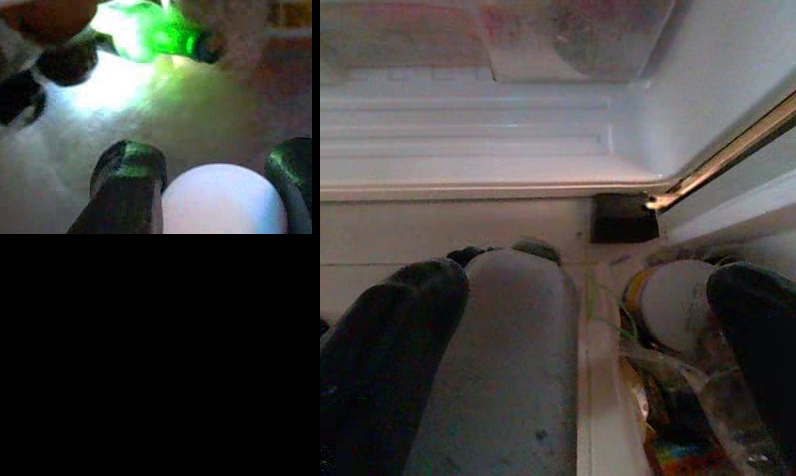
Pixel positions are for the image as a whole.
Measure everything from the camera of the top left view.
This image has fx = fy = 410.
which one closer to camera, the spot at pixel (x=146, y=224) or the spot at pixel (x=272, y=55)?
=> spot at pixel (x=146, y=224)
is the white cap at (x=223, y=221) further away than 100 millimeters from cam
True or false?
=> False
Is the spot at pixel (x=175, y=214) in excess of 200 millimeters from the lens? True or false?
=> False
Give me the depth of the spot at pixel (x=15, y=71). Answer in millimetres.
=> 337
depth check: the spot at pixel (x=117, y=4) beyond the spot at pixel (x=35, y=158)? True or false?
=> True
How far into the scene is the spot at pixel (x=165, y=198), counting from the camera? Answer in millimetres.
=> 83
Based on this photo, what's the distance between the spot at pixel (x=165, y=198) and the white cap at (x=223, y=221)? Answer in millimetres.
=> 13
